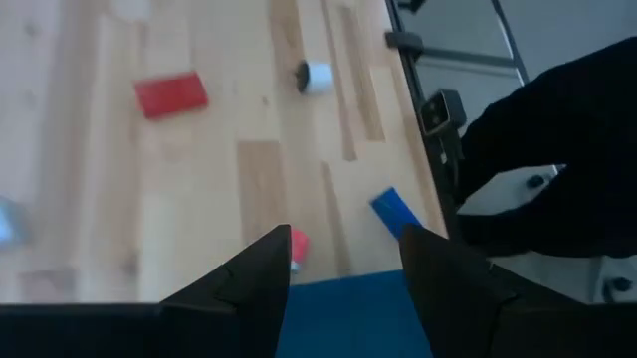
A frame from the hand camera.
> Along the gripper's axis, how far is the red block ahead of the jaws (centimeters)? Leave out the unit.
23.0
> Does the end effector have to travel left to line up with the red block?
yes
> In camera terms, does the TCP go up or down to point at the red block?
up
